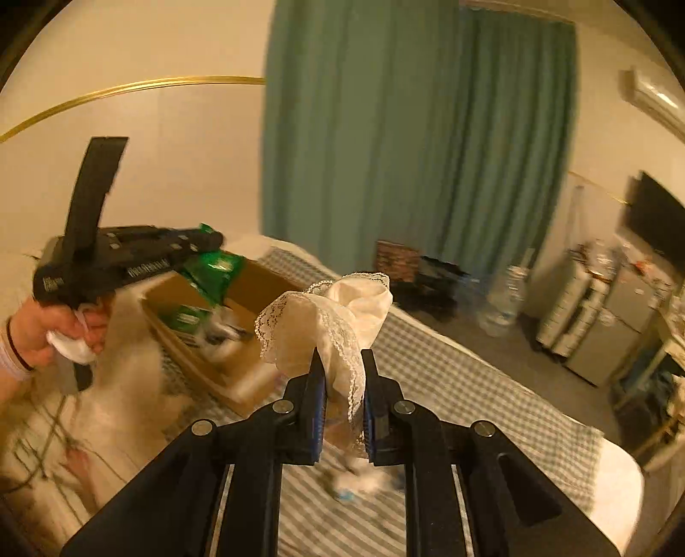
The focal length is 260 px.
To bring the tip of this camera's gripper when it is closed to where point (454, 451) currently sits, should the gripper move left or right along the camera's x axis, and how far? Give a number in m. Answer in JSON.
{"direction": "right", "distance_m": 0.032}

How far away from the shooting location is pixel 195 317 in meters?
0.464

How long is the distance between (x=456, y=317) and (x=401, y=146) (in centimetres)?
110.2

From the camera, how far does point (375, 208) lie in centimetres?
143.3

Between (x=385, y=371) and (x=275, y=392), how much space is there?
214mm

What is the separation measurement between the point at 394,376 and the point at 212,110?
0.811 meters

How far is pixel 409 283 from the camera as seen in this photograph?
168.9 centimetres

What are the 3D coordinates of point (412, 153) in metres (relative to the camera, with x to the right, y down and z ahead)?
(0.433, -0.827, 1.446)

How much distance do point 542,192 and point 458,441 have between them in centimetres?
200.7

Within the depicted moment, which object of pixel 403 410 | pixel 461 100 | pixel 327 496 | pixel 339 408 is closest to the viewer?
pixel 403 410

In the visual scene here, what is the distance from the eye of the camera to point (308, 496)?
29.2 cm

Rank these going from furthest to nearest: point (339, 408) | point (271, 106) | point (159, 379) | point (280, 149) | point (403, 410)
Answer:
1. point (280, 149)
2. point (271, 106)
3. point (159, 379)
4. point (339, 408)
5. point (403, 410)

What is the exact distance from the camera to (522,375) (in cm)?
121.3

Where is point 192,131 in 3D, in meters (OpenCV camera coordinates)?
(-0.409, -0.423, 0.539)

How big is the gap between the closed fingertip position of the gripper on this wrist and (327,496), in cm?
31.8

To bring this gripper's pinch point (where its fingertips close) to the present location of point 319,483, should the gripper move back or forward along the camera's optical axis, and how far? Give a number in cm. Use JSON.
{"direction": "forward", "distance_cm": 18.4}

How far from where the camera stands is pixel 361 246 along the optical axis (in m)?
1.506

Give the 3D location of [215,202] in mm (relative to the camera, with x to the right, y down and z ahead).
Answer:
(-387, -258, 708)

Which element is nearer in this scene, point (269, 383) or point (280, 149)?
point (269, 383)

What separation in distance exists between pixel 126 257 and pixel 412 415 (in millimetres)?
184

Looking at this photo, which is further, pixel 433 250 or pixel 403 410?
pixel 433 250

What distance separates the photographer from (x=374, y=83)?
95.3 centimetres

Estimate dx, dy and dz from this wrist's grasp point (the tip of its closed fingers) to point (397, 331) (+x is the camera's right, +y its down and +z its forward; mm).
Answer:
(121, 62, 449)

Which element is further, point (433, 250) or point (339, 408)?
point (433, 250)

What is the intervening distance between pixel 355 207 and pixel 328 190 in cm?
21.4

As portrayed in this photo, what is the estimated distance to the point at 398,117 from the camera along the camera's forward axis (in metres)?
1.185

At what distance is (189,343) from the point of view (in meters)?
0.430
